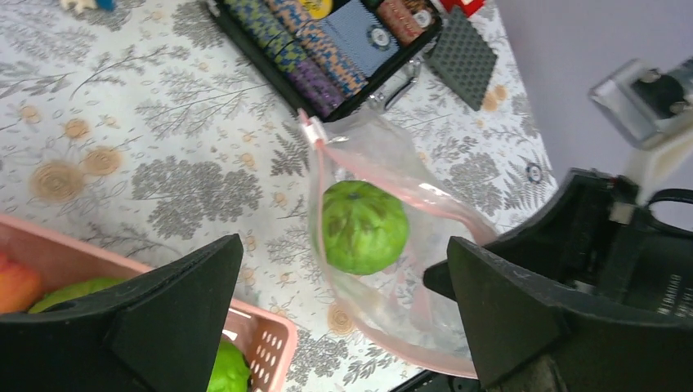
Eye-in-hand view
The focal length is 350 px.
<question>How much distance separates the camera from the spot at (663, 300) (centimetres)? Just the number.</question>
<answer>16.2</answer>
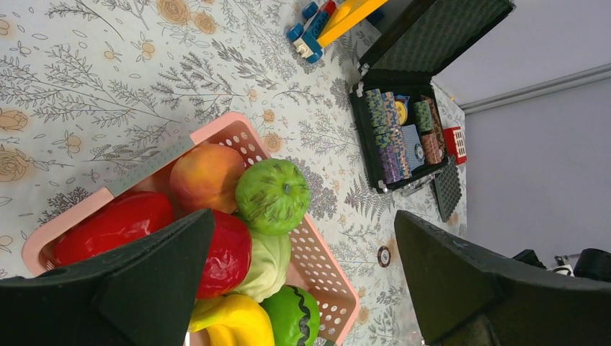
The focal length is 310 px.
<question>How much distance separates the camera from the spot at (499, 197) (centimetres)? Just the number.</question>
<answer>86.2</answer>
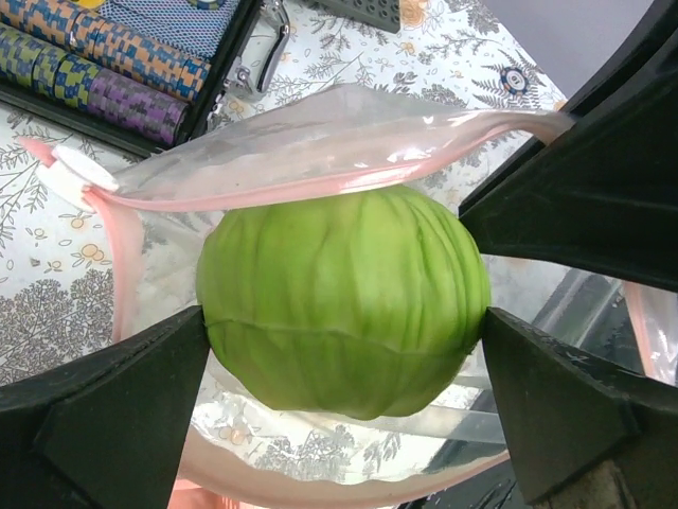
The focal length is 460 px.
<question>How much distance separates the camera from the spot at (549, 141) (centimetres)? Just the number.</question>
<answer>13.8</answer>
